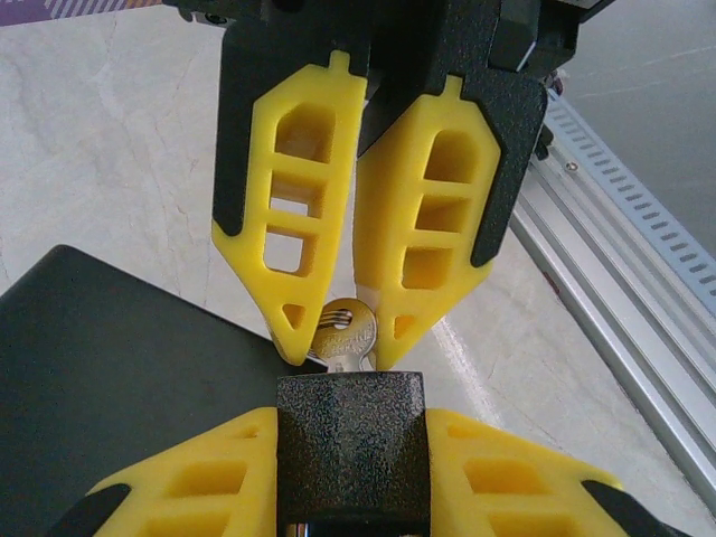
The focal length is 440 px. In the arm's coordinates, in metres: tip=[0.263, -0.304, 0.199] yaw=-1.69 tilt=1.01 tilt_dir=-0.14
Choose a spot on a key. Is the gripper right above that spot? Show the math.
Key: at (347, 332)
Going straight down, the gripper lands at: (355, 436)
Error right in the image ~ -0.003 m
Error up in the image ~ 0.022 m
Image right, in the arm's axes = (cos(yaw), sin(yaw)) = (cos(-1.69), sin(-1.69)) = (-0.119, -0.993)
Image up, in the arm's axes = (-sin(yaw), cos(yaw)) = (0.993, -0.119)
Move = error right * image right + error up * image up = -0.003 * (-0.119, -0.993) + 0.022 * (0.993, -0.119) = (0.022, 0.000) m
Target = tip + move = (0.263, -0.304) + (0.022, 0.000) = (0.285, -0.304) m
Length of the move = sqrt(0.022**2 + 0.000**2) = 0.022 m
Lined up (within 0.02 m)? 0.022 >= 0.02, so no
